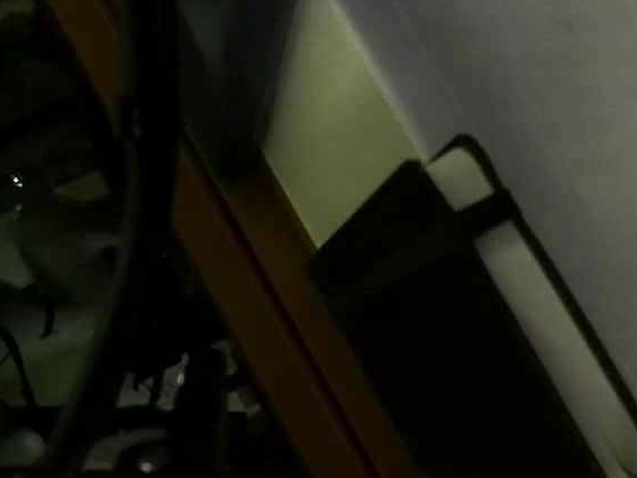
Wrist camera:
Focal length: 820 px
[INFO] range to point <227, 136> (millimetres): 326
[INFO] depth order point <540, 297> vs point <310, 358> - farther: point <310, 358>
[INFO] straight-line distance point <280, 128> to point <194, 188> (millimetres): 73
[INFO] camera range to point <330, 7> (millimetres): 234
